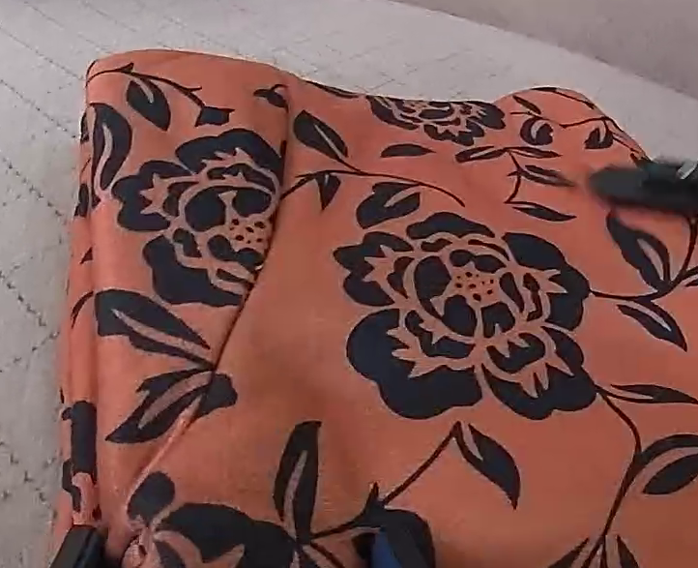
- Compute the depth of the orange cloth at pixel column 427, row 401 in camera coordinates.
Options: 0.129 metres | 0.067 metres
- 0.129 metres
- Who's farther from the camera here, the spot at pixel column 380, row 363 or the spot at pixel column 472, row 562?
Options: the spot at pixel column 472, row 562 | the spot at pixel column 380, row 363
- the spot at pixel column 380, row 363
- What's the depth of the spot at pixel column 183, row 492 in this frame?
Options: 0.095 metres | 0.030 metres | 0.054 metres | 0.017 metres
- 0.095 metres
